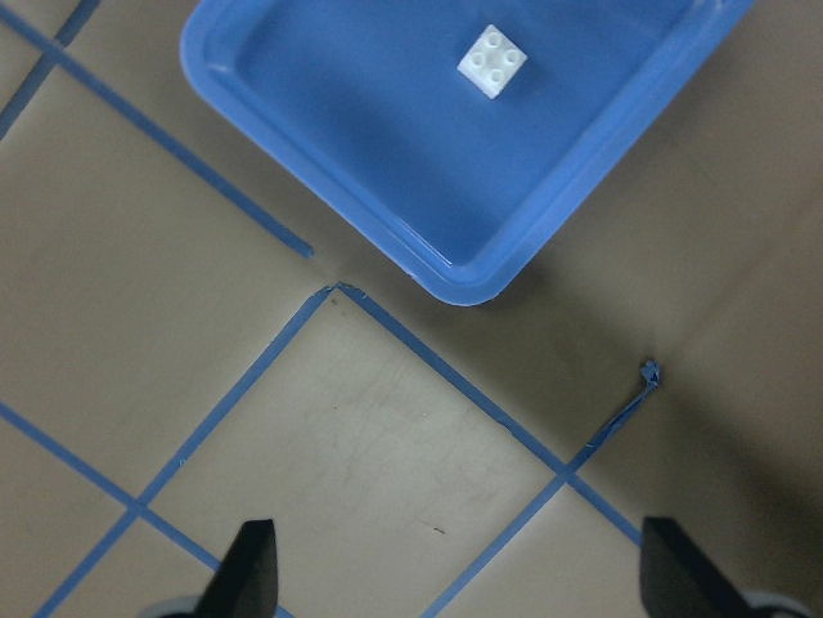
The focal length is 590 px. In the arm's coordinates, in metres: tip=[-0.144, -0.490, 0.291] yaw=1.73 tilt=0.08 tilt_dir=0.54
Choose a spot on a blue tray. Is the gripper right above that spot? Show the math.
Blue tray: pixel (455, 179)
Spot straight below the gripper: (420, 317)
Error right in the picture ≈ 0.027 m
Error up in the picture ≈ 0.103 m
Picture right, in the arm's axes = (cos(yaw), sin(yaw)) = (cos(1.73), sin(1.73)) = (-0.159, 0.987)
Picture up, in the arm's axes = (-sin(yaw), cos(yaw)) = (-0.987, -0.159)
Move = error right × picture right + error up × picture up = 0.027 × (-0.159, 0.987) + 0.103 × (-0.987, -0.159) = (-0.106, 0.010) m
New position = tip + move = (-0.144, -0.490) + (-0.106, 0.010) = (-0.250, -0.480) m
Length of the move = √((-0.106)² + 0.010²) = 0.106 m
Lined up (within 0.02 m)? 0.106 ≥ 0.02, so no
